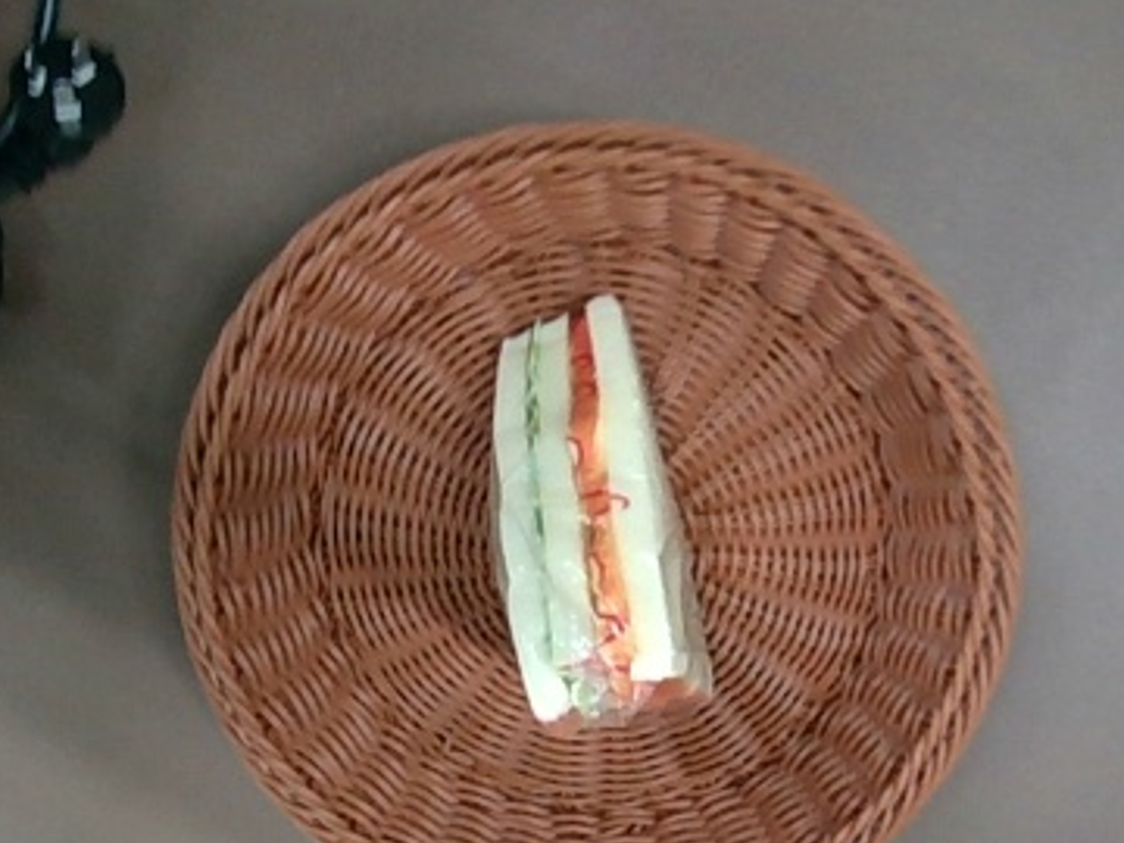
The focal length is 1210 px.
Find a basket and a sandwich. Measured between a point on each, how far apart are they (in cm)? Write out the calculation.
Basket: pixel (316, 532), depth ≈ 46.8 cm
Sandwich: pixel (594, 519), depth ≈ 37.9 cm
Offset in the image plane ≈ 11.1 cm
Depth offset = 46.8 - 37.9 = 8.9 cm
Distance = √(offset in the image plane² + depth offset²) = √(11.1² + 8.9²) = 14.2 cm
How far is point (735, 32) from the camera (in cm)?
43.1
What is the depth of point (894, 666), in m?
0.46
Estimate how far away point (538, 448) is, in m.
0.40
